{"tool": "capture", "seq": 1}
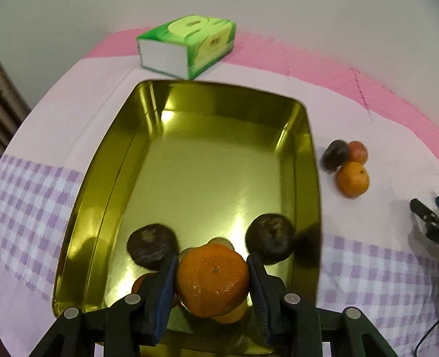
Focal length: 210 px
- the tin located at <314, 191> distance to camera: 0.153 m
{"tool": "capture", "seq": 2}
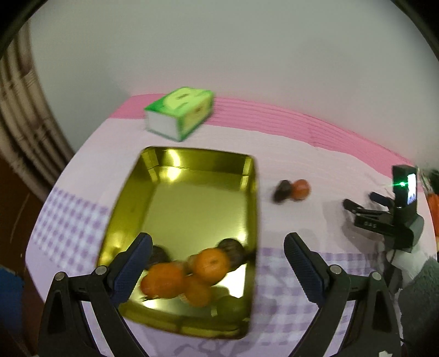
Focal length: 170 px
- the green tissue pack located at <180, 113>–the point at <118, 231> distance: 0.221 m
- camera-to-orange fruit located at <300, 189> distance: 0.239 m
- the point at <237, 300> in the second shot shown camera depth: 0.145 m
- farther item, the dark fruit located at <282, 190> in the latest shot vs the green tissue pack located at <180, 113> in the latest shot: The green tissue pack
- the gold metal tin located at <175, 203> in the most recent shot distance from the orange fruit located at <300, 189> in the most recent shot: 0.191 m
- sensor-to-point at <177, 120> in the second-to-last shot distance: 0.232 m
